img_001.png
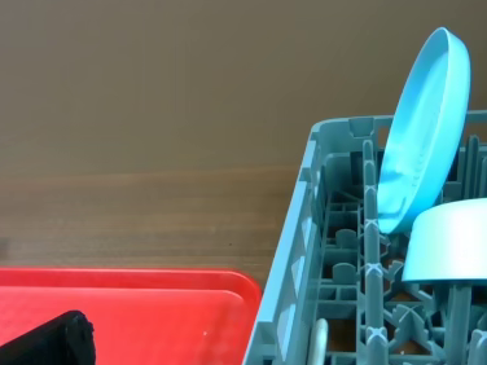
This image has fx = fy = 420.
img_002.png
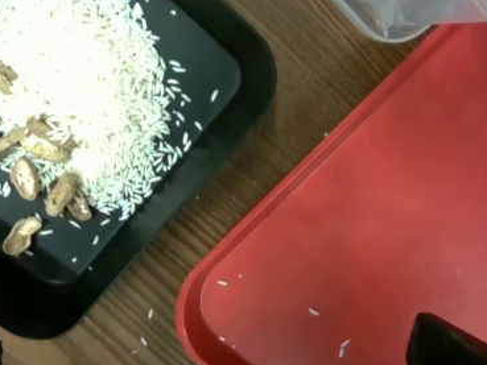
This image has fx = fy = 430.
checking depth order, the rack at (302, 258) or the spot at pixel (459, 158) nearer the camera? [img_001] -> The rack at (302, 258) is nearer.
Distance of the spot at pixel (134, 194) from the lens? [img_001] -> Maybe 63.2 cm.
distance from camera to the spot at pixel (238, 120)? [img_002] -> Estimated at 21.9 cm.
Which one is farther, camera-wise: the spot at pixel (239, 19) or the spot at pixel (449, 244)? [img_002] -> My answer is the spot at pixel (449, 244).
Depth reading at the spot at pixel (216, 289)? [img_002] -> Depth: 25.5 cm.
